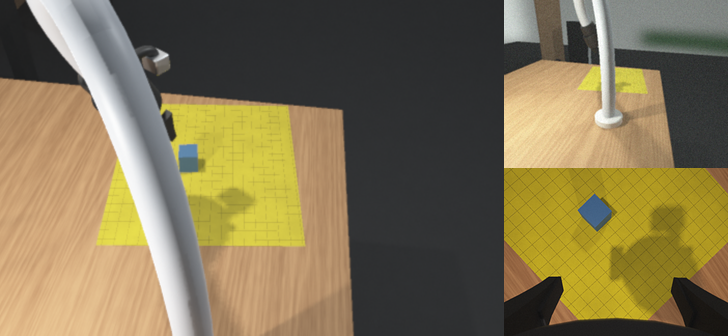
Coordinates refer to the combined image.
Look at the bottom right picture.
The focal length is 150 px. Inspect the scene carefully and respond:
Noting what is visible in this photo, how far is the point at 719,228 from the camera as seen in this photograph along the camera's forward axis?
24.8 centimetres

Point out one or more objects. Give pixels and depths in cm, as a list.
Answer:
- block [595,212]: 20.0 cm

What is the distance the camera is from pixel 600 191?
23.9 centimetres

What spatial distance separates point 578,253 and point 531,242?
0.075 metres

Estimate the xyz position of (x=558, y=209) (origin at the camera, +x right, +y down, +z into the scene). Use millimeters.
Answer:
(-92, -67, 234)

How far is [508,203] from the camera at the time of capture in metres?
0.230

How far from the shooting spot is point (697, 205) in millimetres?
247

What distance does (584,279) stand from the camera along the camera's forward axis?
9.20 inches

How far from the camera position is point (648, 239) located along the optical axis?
0.241 meters

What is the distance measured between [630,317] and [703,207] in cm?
21.8

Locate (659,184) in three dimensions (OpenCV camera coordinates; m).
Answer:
(0.071, -0.111, 0.244)

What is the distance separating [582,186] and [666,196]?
0.454 feet

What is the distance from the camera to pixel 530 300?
0.060m

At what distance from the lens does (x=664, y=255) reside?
0.242 meters
